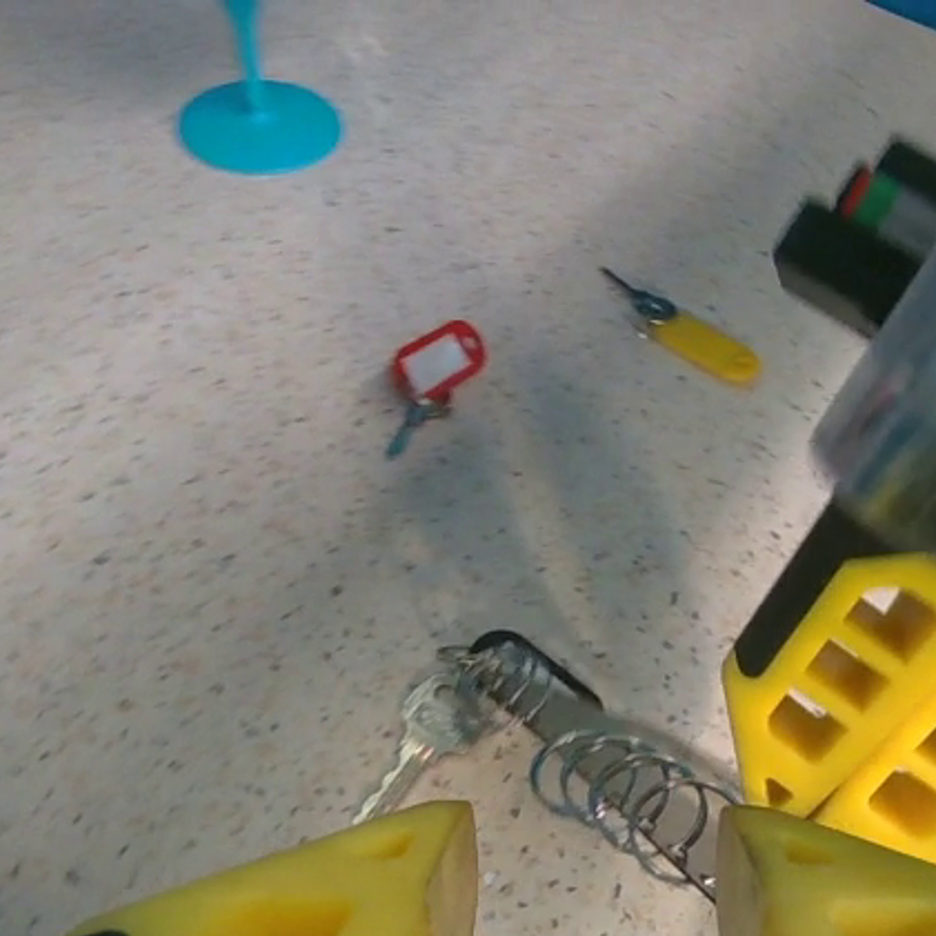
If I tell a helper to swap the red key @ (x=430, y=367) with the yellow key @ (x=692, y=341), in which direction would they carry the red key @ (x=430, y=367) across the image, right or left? Right.
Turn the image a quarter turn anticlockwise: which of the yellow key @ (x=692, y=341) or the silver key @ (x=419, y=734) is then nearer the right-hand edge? The silver key.
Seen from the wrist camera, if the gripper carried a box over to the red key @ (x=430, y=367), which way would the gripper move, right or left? Left.
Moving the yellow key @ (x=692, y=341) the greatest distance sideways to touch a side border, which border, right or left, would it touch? Left.
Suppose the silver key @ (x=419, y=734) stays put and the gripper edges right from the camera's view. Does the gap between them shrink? No.
